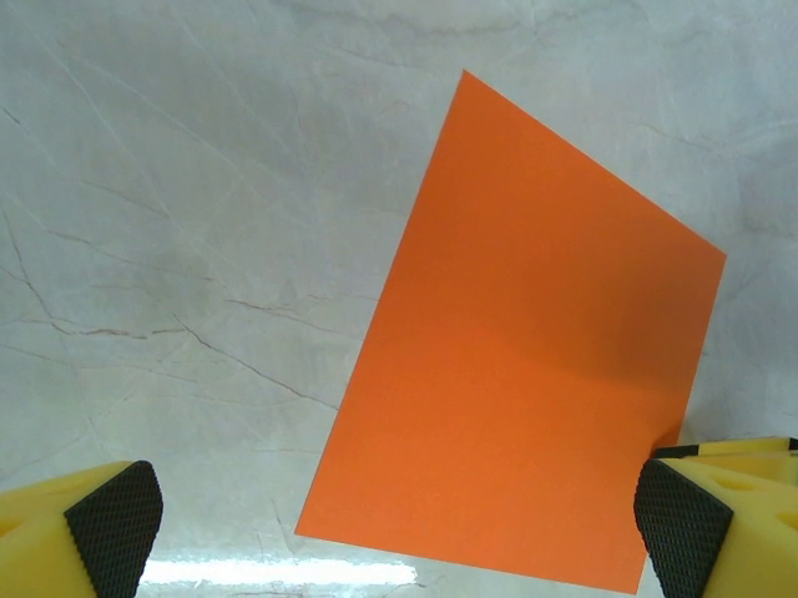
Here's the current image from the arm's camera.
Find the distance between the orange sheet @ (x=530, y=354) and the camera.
approx. 21.6cm
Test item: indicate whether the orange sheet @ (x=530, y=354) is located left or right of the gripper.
right
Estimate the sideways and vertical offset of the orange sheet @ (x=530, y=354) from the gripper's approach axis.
right 6.1cm / down 4.4cm
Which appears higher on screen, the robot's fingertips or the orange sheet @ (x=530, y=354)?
the orange sheet @ (x=530, y=354)
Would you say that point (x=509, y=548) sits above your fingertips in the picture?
no
